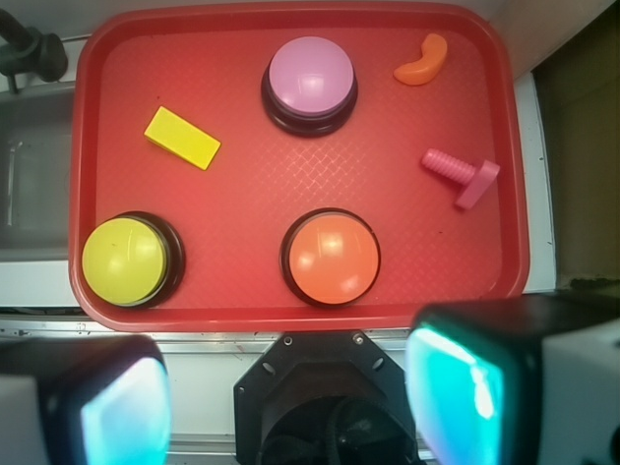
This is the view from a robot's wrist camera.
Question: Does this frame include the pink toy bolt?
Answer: Yes

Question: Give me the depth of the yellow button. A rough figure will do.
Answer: 249 millimetres

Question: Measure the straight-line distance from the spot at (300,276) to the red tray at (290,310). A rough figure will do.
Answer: 45 millimetres

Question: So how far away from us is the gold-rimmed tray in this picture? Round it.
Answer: I can't find the gold-rimmed tray in this picture.

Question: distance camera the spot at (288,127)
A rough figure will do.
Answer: 298 millimetres

